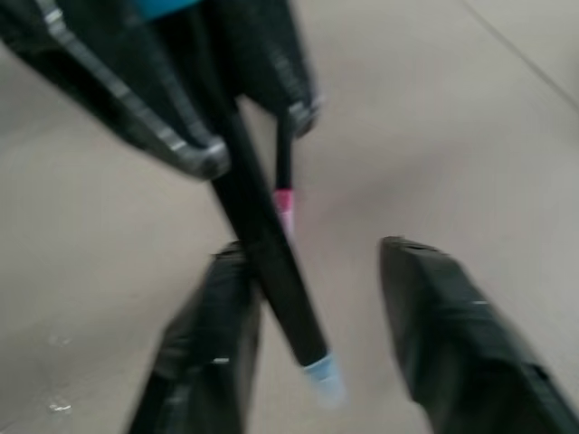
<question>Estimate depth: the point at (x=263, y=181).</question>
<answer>68 mm</answer>
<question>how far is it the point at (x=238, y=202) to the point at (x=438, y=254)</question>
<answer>44 mm</answer>
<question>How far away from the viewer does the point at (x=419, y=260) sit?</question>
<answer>75 mm</answer>
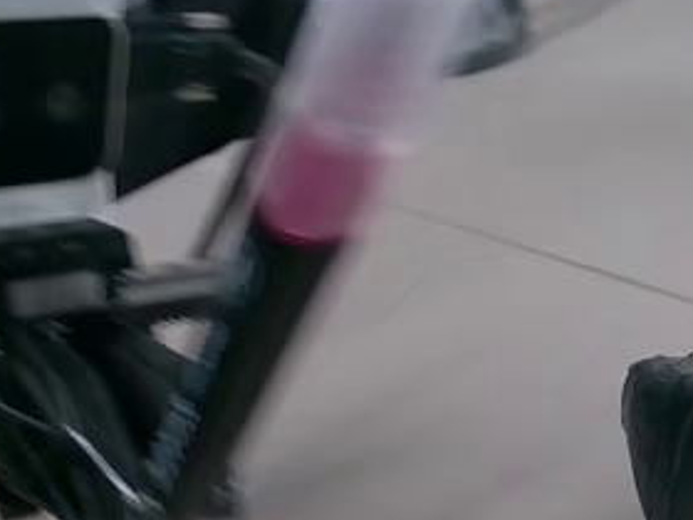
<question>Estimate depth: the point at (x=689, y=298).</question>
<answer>379 mm</answer>
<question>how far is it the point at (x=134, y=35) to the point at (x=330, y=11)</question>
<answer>120 mm</answer>
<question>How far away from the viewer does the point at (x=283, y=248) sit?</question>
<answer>111 mm</answer>
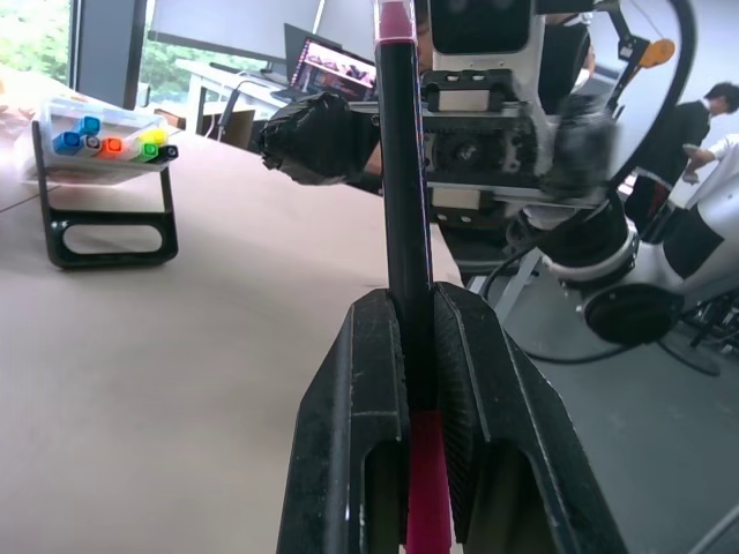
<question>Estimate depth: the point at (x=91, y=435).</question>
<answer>186 mm</answer>
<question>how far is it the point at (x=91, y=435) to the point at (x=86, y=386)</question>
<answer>31 mm</answer>
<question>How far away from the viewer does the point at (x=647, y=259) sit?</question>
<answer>313 mm</answer>
